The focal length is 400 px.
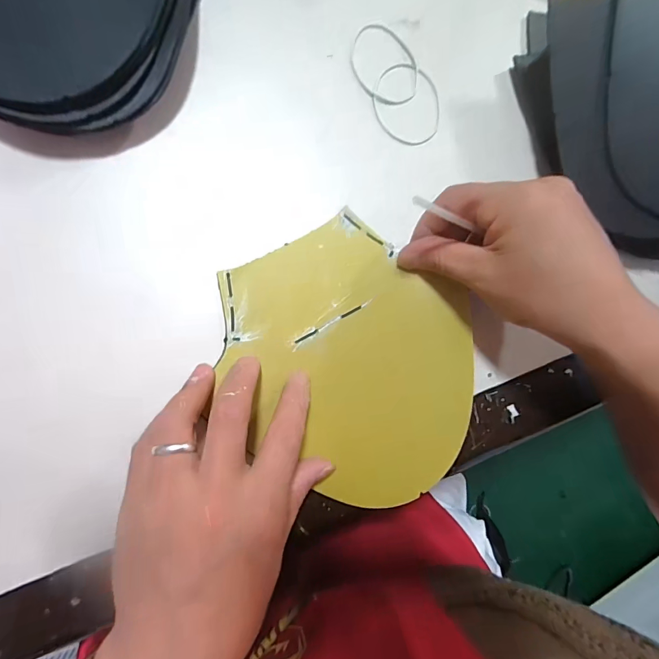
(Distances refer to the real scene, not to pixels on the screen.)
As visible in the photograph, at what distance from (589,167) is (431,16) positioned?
15.6cm

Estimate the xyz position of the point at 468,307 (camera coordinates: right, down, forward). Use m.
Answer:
(0.089, -0.014, 0.259)

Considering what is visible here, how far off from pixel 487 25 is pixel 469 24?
1.4 cm

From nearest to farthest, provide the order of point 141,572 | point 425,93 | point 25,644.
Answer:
point 141,572, point 25,644, point 425,93

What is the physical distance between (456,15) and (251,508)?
0.353 meters

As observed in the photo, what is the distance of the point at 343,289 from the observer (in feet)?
0.849

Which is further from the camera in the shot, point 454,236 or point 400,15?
point 400,15

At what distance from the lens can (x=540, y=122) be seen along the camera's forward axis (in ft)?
0.938

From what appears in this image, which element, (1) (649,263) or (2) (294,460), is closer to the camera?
(2) (294,460)

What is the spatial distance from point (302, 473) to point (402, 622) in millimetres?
85

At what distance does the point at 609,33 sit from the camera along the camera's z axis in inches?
9.94

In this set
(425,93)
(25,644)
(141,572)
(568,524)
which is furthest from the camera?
(568,524)

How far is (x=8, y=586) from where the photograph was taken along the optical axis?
21.8 centimetres

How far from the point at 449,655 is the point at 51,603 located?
8.47 inches

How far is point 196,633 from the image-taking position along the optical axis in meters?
0.172

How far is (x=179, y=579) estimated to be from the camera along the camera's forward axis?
172 millimetres

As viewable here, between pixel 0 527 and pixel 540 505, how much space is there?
1.189 meters

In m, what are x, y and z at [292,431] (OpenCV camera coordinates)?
(-0.020, 0.054, 0.213)

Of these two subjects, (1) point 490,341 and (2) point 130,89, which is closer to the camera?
(2) point 130,89

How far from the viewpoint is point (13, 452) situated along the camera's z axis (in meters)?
0.233

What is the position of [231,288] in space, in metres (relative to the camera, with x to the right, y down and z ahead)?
(-0.061, -0.025, 0.248)

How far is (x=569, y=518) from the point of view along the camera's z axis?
102.8 centimetres

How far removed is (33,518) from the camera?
0.230 m
